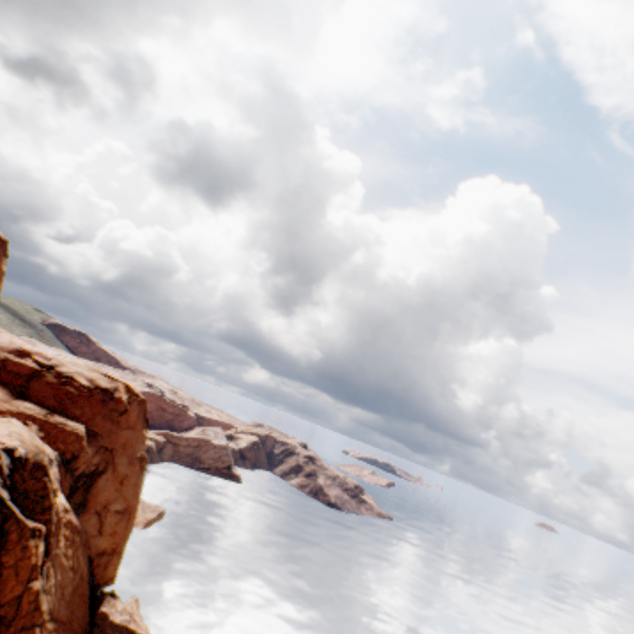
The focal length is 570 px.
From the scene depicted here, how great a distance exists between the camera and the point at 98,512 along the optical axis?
178 feet

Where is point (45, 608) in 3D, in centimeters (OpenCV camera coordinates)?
(-1937, 2128, 4120)

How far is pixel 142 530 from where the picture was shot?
7661 centimetres

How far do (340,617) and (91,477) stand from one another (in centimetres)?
3749

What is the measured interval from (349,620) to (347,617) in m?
1.03

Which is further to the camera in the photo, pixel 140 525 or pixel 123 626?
pixel 140 525

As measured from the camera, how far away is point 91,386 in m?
55.7

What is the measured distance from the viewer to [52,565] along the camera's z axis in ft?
140

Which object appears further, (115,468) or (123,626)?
(115,468)

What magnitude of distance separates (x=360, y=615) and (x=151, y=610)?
1215 inches

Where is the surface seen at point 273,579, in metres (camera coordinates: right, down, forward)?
(-5.55, 36.19, 75.17)

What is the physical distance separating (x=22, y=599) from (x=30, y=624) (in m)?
2.39

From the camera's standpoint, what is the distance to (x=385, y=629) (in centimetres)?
7110

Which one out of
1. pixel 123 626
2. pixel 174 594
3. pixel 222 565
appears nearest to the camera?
pixel 123 626

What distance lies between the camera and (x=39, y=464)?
37.9 metres

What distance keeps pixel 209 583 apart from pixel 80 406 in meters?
28.2

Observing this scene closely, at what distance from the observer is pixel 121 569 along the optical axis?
62.0 meters

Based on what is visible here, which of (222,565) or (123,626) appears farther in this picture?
(222,565)

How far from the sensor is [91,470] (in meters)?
52.6

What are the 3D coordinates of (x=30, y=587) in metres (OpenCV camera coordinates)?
(-17.67, 17.13, 35.92)

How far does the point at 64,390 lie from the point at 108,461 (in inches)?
324

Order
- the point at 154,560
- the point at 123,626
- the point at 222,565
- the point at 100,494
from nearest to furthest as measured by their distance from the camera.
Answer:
the point at 123,626 < the point at 100,494 < the point at 154,560 < the point at 222,565

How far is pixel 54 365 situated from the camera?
5468 cm
